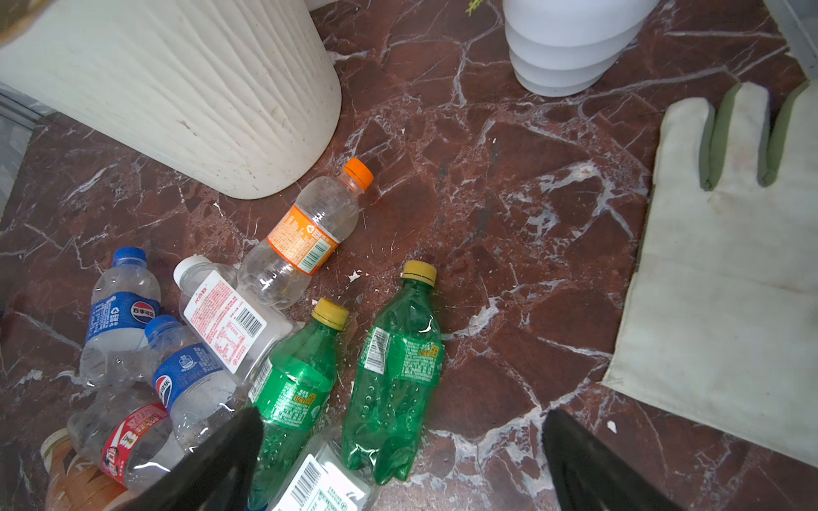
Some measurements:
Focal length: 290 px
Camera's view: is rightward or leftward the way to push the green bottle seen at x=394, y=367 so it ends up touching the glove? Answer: Rightward
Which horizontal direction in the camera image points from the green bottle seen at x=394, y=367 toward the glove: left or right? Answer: Right
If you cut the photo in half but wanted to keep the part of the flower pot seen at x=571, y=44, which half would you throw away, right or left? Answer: Left
